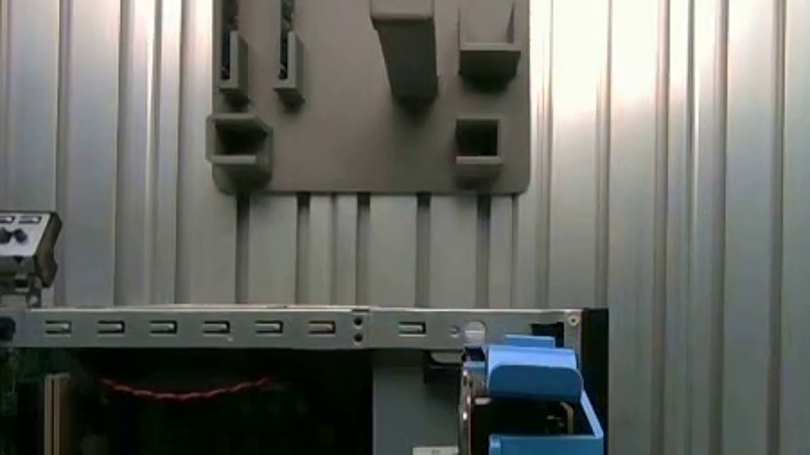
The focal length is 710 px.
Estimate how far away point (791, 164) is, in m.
0.483
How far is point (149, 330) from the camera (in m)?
0.295
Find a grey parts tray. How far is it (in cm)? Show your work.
Position in the image: (320, 42)
Edge pixels: (214, 33), (527, 33)
Size in pixels = 527 - 214 = 313 px
Physical size ~ 20.1 cm
Distance = focal length * physical size / size in pixels = 710 * 20.1 / 313 = 45.6 cm
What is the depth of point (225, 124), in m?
0.428
